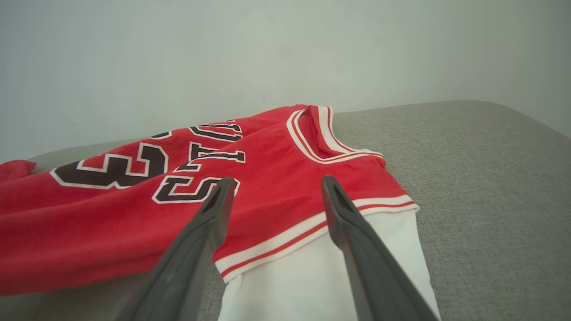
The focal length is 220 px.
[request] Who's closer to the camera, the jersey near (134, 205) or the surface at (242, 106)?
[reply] The jersey near (134, 205)
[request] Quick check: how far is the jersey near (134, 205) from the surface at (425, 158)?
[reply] 27.8 cm
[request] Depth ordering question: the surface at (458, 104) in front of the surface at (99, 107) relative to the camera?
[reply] Yes
